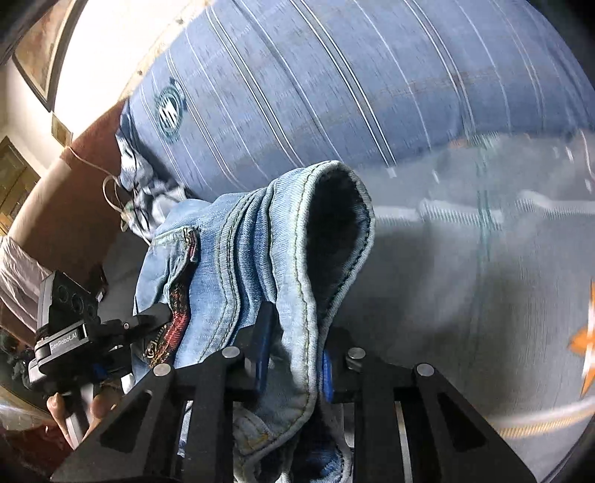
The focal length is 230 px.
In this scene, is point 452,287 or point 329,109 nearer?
point 452,287

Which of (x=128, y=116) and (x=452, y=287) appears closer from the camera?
(x=452, y=287)

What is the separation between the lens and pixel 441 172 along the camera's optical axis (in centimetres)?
24.2

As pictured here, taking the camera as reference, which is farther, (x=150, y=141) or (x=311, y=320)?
(x=150, y=141)

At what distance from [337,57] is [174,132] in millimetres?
418

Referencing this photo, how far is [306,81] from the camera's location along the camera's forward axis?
0.980ft

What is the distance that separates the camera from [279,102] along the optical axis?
1.115 ft

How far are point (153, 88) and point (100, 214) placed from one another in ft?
1.419

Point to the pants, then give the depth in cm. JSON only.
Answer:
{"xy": [253, 242], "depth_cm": 12.8}

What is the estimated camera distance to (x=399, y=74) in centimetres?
23.5

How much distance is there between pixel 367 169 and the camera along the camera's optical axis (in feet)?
1.162

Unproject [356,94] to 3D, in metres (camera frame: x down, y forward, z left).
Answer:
(-0.239, 0.284, -0.098)

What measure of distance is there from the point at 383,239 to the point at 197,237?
18.6 cm

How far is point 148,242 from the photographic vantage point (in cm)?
50.7

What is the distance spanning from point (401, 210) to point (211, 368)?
0.253 meters

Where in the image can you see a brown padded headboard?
(67, 204)

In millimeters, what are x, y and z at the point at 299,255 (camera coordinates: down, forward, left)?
(3, 100, -3)

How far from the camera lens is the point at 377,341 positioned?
0.176 meters

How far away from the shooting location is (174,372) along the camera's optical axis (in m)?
0.067
